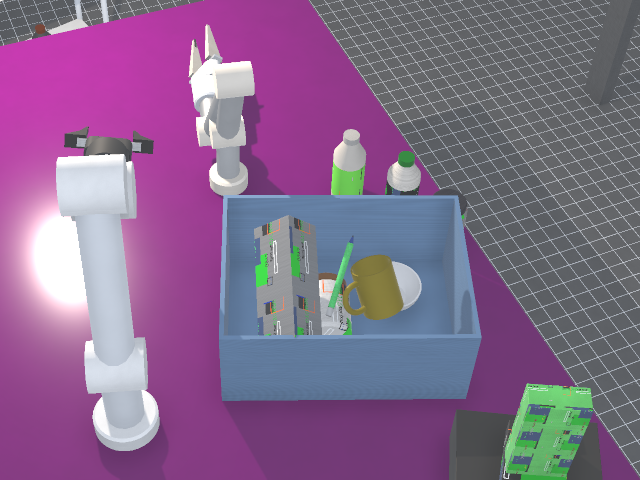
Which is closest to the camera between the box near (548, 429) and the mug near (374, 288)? the box
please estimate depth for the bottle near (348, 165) 1.96 meters
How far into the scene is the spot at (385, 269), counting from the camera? 1.75 meters
